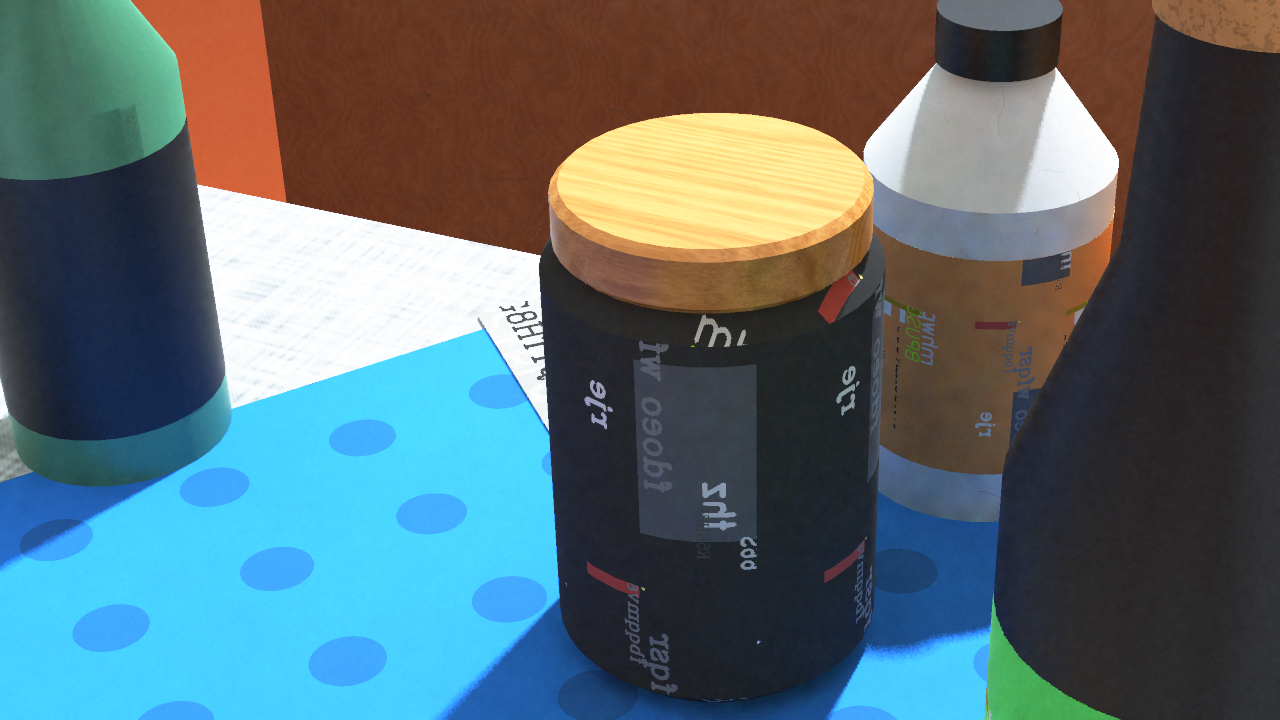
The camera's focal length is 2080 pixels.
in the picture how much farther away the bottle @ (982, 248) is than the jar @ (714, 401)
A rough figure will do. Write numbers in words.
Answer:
seven centimetres
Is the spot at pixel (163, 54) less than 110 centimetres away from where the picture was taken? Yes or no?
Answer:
yes
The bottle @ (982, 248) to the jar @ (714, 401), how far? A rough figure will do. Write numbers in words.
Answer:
ten centimetres
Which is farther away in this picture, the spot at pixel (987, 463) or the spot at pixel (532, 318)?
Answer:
the spot at pixel (532, 318)
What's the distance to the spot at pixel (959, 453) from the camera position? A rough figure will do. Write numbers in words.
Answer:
fifty-three centimetres
